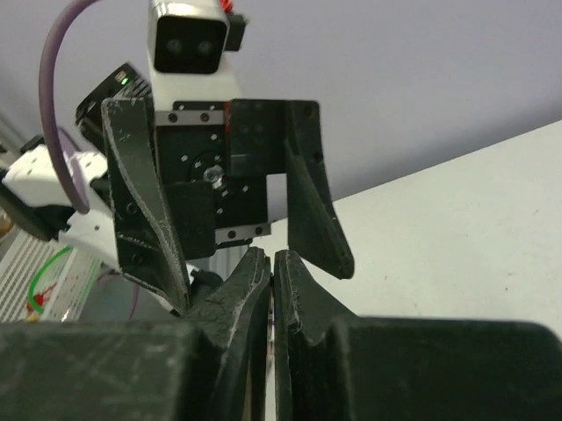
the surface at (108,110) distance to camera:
20.0 cm.
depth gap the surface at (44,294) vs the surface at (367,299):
28.0 cm.
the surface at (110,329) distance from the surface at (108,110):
19.4 cm.
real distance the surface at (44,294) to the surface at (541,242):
103.3 cm.
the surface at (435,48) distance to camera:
66.8 cm.
